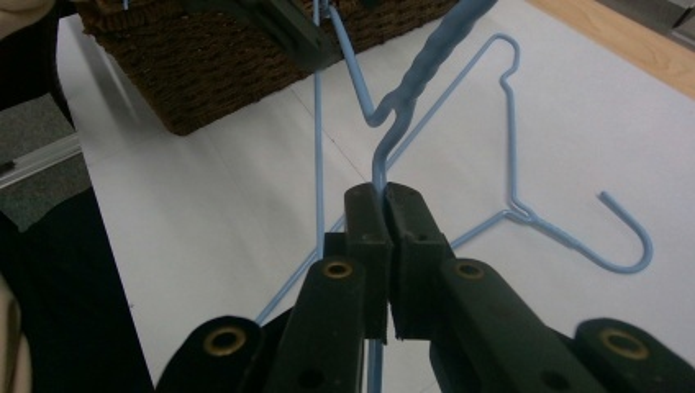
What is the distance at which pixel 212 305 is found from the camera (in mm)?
251

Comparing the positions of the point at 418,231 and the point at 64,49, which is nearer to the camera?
the point at 418,231

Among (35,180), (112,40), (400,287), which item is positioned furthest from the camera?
(35,180)

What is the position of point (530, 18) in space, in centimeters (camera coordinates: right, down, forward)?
(20.6, -19.9, 39.6)

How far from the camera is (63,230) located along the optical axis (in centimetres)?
38.1

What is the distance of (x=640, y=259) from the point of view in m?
0.254

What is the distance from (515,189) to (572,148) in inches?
2.86

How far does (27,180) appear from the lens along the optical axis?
1096 millimetres

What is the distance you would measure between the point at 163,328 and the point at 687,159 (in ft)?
1.413

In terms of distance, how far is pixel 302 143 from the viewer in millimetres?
322

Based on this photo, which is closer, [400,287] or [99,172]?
[400,287]

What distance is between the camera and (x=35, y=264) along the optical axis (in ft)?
1.140

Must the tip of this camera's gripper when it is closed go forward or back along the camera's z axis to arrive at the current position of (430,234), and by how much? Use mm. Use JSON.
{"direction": "back", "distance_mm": 33}

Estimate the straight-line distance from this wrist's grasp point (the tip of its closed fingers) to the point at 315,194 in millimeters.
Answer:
185

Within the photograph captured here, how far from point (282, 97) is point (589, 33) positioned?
35.9 centimetres

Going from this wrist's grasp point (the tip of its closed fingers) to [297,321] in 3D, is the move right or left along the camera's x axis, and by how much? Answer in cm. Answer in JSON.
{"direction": "left", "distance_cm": 1.7}

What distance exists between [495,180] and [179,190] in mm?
265

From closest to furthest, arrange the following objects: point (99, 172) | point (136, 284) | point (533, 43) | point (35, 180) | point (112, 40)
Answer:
point (112, 40), point (136, 284), point (99, 172), point (533, 43), point (35, 180)

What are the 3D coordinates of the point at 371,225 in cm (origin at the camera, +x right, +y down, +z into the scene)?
(0.6, 0.7, 8.4)

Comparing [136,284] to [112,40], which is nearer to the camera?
[112,40]

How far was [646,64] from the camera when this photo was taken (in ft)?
1.246

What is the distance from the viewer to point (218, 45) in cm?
28.6

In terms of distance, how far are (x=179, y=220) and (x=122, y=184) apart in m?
0.069

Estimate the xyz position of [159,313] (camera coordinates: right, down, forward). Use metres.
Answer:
(-0.132, 0.083, 0.250)

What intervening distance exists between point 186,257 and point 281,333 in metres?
0.235

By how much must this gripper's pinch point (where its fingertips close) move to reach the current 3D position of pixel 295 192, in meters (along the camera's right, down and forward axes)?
(-0.051, -0.009, 0.183)

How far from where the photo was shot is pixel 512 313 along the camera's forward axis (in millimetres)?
59
